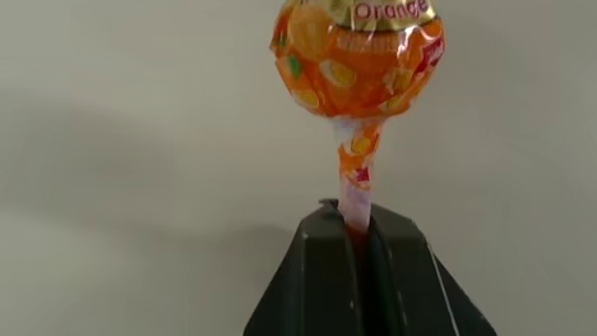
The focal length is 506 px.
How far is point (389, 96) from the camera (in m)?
0.08
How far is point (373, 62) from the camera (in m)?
0.07
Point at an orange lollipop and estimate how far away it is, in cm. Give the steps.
Position in the image: (356, 36)
Edge pixels: (308, 110), (444, 42)
Size in pixels = sqrt((444 - 308)^2 + (110 - 42)^2) = 152 px
True size ≈ 2.4 cm
Depth = focal length * true size / size in pixels = 506 * 2.4 / 152 = 8.0 cm
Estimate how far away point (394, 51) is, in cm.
7.4
